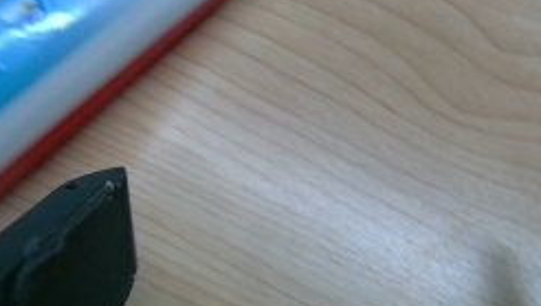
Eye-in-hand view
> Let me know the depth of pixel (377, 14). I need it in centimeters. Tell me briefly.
The distance from the camera to pixel (377, 14) is 15.0 centimeters.
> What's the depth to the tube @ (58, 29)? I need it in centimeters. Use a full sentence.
In camera coordinates, the tube @ (58, 29) has a depth of 12.5 centimeters.
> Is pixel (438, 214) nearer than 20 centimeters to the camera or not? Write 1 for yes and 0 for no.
1
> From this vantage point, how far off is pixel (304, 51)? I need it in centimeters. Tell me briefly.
The scene depth at pixel (304, 51) is 14.8 centimeters.
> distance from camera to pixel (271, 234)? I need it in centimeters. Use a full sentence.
In this image, the depth of pixel (271, 234) is roughly 12.5 centimeters.
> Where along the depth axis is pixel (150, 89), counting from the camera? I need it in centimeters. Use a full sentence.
Seen from the camera, pixel (150, 89) lies at a depth of 14.9 centimeters.
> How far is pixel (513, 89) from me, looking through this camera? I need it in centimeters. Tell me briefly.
In camera coordinates, pixel (513, 89) has a depth of 13.3 centimeters.
